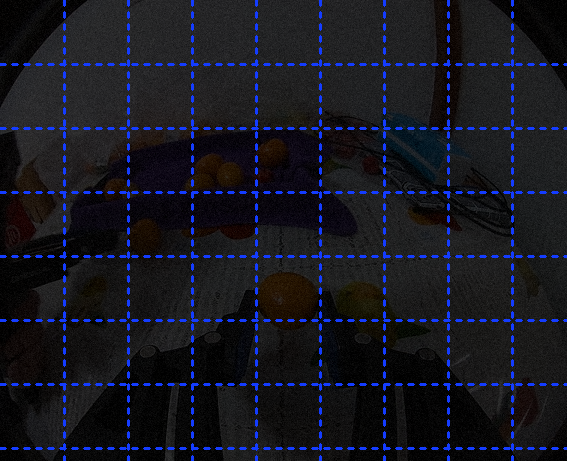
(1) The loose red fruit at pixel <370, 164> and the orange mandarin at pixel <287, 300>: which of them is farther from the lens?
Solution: the loose red fruit
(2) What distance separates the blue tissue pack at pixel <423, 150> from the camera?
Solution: about 25.0cm
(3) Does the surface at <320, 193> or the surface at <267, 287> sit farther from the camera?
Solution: the surface at <320, 193>
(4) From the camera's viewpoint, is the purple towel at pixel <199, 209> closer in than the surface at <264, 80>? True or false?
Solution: true
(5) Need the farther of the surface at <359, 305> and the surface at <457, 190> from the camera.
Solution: the surface at <457, 190>
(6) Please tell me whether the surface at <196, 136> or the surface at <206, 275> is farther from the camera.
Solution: the surface at <196, 136>
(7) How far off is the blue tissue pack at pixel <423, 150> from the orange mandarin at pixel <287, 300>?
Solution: about 29.3cm
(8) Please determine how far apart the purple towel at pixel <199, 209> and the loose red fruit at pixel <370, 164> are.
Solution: about 24.0cm
